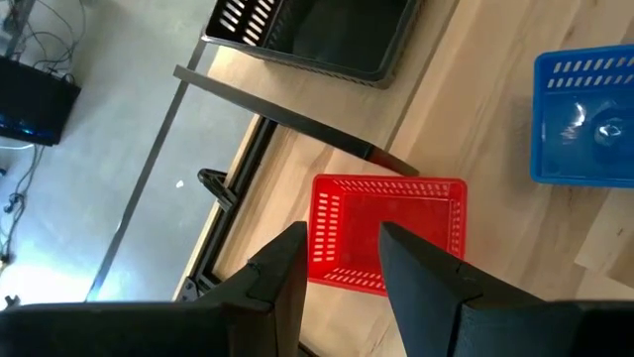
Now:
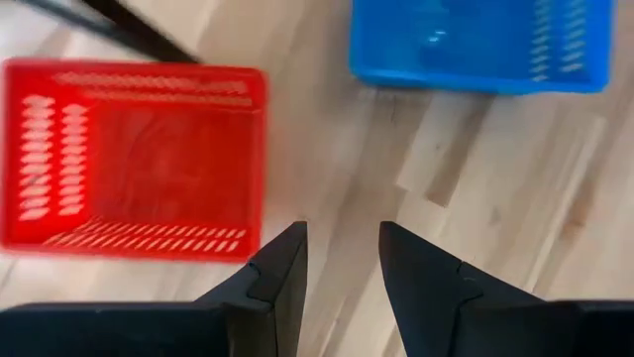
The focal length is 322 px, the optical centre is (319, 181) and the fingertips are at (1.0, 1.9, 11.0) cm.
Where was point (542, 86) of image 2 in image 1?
out of view
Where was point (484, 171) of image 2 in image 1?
out of view
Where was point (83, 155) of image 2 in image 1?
[335, 226]
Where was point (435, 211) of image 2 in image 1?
[619, 288]
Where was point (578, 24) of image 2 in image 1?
out of view
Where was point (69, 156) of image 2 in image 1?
[331, 226]
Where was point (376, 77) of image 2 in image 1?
[553, 182]
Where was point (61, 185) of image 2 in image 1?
[327, 243]
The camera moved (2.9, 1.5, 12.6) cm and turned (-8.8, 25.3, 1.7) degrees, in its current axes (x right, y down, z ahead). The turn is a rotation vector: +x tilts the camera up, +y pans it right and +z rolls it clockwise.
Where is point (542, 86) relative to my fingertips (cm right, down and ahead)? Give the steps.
In image 1: out of view, so can't triangulate
Depth ≈ 19.5 cm
Right of the camera ≈ 13.7 cm
Down from the camera ≈ -5.8 cm
From the fingertips = (right, down, depth) − fingertips = (13.7, -5.8, 19.5) − (1.0, 1.9, 11.0) = (12.7, -7.7, 8.5) cm
Between the fingers? no
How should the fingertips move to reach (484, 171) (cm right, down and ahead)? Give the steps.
In image 1: out of view, so can't triangulate
Depth ≈ 25.0 cm
Right of the camera ≈ 13.0 cm
Down from the camera ≈ -0.8 cm
From the fingertips = (right, down, depth) − fingertips = (13.0, -0.8, 25.0) − (1.0, 1.9, 11.0) = (12.0, -2.7, 14.0) cm
Between the fingers? no
